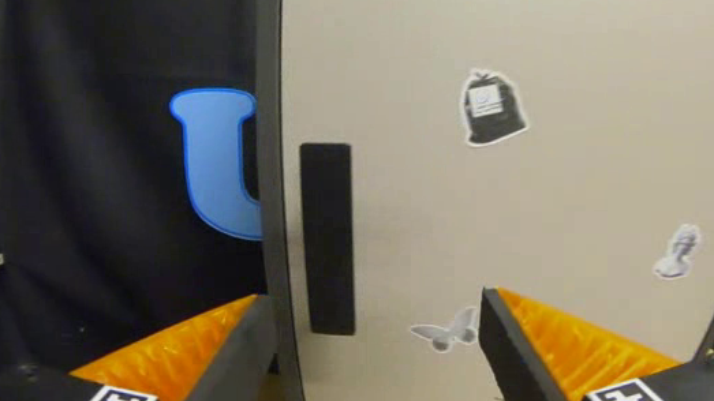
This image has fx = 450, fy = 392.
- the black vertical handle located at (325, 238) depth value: 285 millimetres
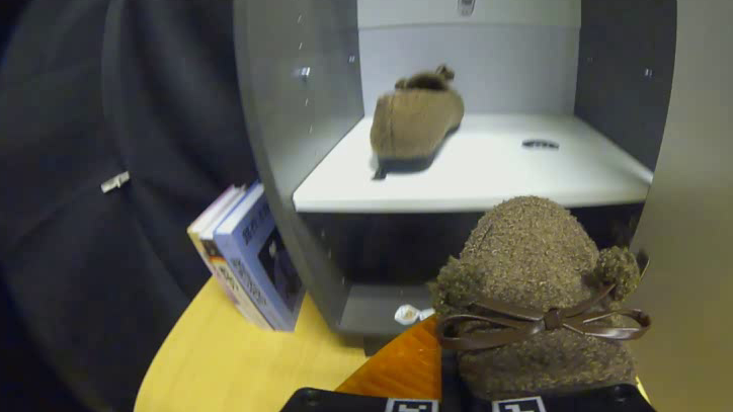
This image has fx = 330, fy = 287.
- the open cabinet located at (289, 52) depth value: 268 millimetres
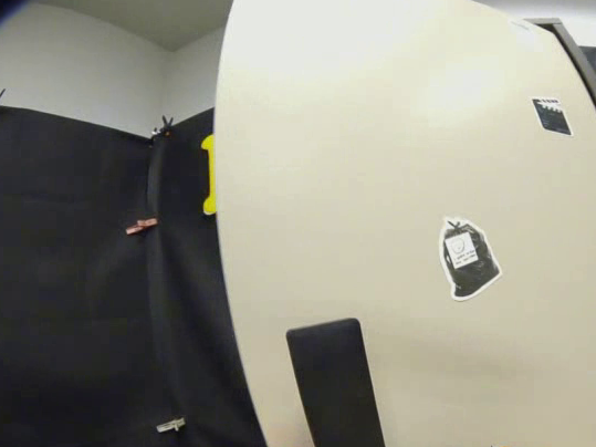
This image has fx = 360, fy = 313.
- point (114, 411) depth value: 723 millimetres
